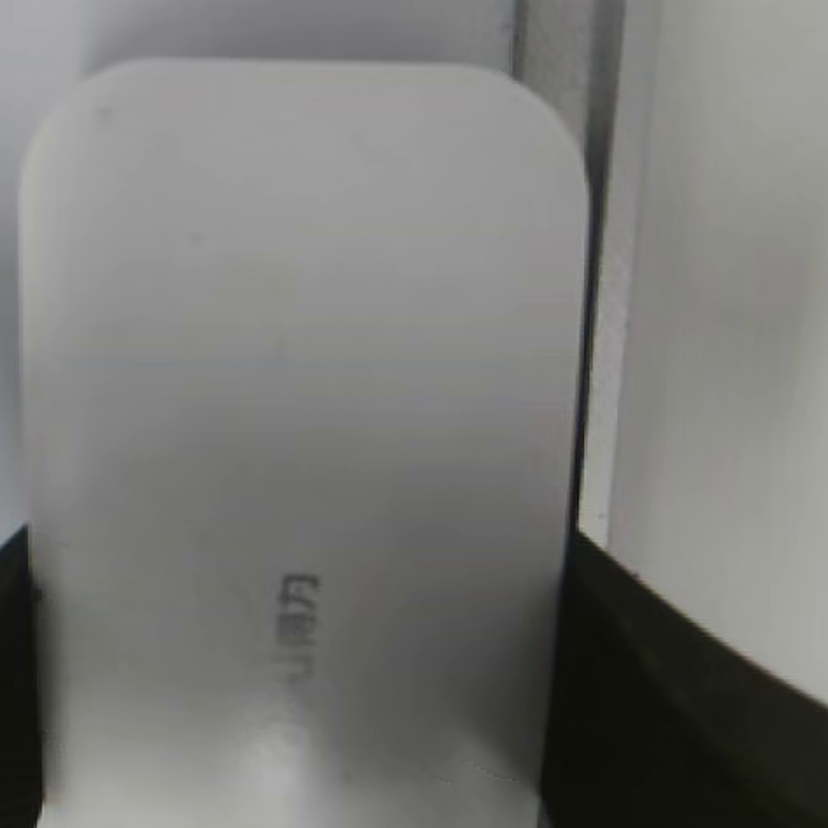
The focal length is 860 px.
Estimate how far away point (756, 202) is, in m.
0.13
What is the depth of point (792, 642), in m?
0.15
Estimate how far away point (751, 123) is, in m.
0.13
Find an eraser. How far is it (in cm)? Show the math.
Position in the image: (304, 402)
Opposite edges: (23, 421), (574, 421)
Span in the image = 574 - 23 = 551 px
Physical span: about 6.0 cm
Depth = focal length * physical span / span in the image = 860 * 6.0 / 551 = 9.4 cm
